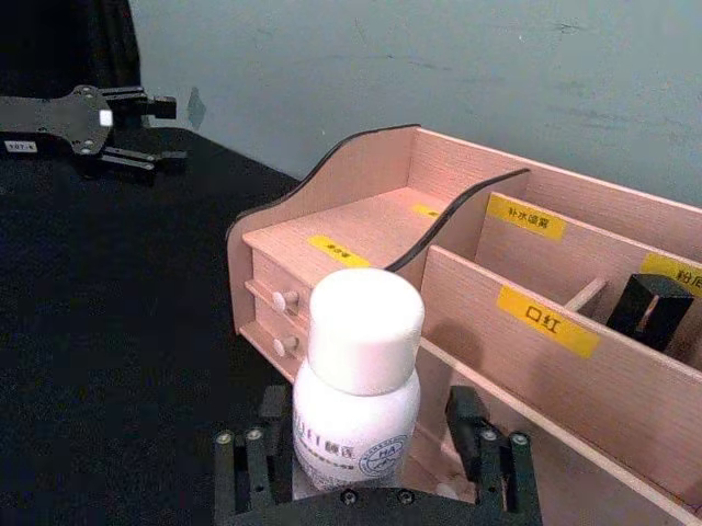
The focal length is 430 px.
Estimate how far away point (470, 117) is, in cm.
42.0
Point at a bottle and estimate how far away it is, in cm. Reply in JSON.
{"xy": [357, 382], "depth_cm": 12.7}
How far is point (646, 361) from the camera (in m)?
0.18
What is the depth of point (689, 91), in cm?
30.0
